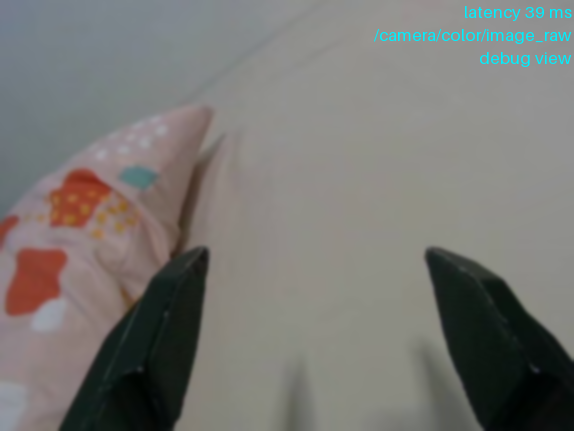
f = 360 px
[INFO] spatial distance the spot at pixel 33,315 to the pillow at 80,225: 9.2 cm.
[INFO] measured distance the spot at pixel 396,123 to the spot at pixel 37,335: 34.7 cm.
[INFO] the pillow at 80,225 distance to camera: 33.9 cm.
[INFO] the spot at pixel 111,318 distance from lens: 30.0 cm.
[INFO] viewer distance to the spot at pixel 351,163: 33.3 cm.
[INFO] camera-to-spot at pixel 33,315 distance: 27.8 cm.
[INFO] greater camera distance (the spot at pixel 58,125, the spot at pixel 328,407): The spot at pixel 58,125.
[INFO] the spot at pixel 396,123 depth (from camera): 33.5 cm.
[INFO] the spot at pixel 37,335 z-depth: 26.8 cm.
